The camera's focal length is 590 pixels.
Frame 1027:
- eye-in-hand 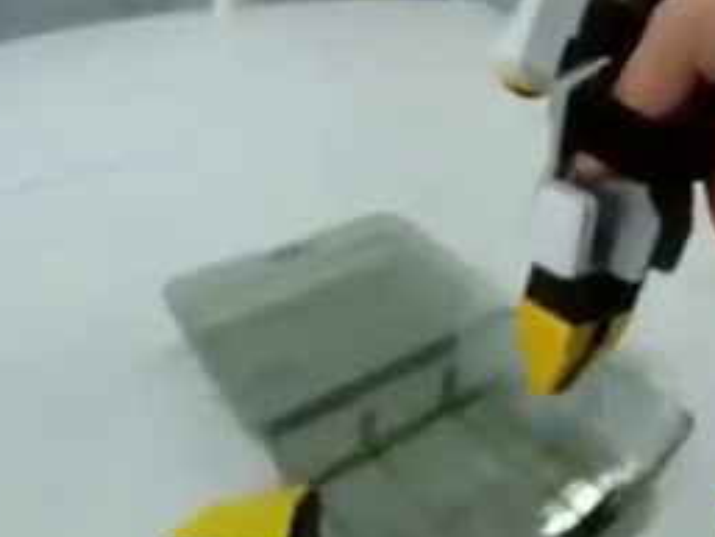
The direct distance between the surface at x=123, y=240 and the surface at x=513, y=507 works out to 32.4 centimeters.
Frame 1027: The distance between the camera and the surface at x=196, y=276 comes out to 32.7 centimeters.
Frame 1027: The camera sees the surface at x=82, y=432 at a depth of 28.0 centimeters.
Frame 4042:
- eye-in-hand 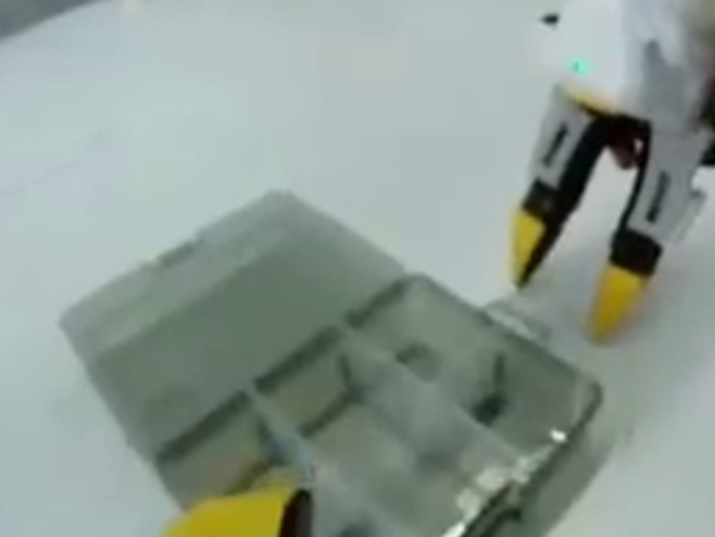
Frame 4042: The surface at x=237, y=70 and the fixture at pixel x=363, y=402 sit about 46.4 centimeters from each other.
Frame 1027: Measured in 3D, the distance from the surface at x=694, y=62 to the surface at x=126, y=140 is 53.6 centimeters.
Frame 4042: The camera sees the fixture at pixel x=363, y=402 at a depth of 29.8 centimeters.
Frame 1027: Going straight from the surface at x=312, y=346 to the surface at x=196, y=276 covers 7.9 centimeters.
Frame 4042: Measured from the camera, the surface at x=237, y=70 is 63.5 centimeters away.
